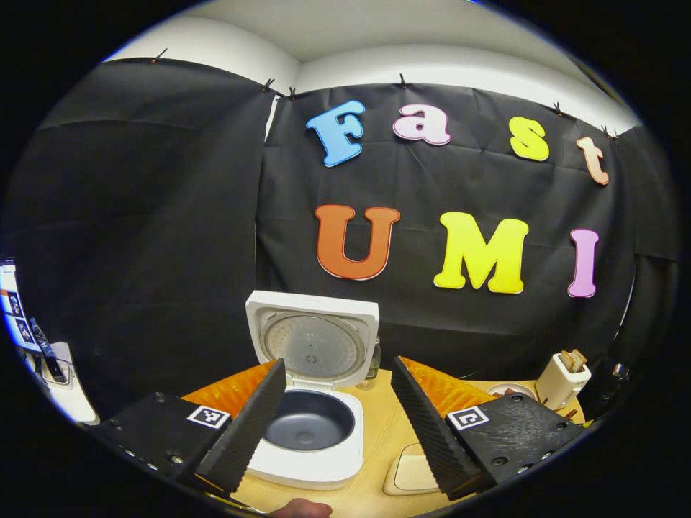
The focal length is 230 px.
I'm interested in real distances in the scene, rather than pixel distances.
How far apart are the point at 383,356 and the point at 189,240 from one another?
2.758ft

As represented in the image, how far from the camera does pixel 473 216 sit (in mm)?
694

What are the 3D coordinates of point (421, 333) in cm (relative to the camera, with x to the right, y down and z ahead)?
(26.8, 29.8, 73.9)

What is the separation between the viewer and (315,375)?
1.359 feet

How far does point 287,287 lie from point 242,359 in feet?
1.373

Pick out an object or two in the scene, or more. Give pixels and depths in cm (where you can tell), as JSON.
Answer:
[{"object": "dark inner pot", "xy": [309, 421], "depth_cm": 37.9}, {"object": "white rice cooker", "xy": [309, 460]}]

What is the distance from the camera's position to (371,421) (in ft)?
1.441

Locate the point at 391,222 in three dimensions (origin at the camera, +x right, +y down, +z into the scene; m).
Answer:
(0.161, -0.146, 0.788)

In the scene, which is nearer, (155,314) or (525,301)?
(155,314)

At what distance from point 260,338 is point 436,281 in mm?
597

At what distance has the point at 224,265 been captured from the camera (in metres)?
0.773

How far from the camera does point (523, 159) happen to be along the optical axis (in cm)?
58.5

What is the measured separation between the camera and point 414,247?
0.766 meters

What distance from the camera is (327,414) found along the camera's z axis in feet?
1.279

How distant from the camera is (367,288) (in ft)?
2.656

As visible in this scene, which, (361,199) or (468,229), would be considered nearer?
(468,229)

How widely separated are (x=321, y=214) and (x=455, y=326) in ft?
2.241
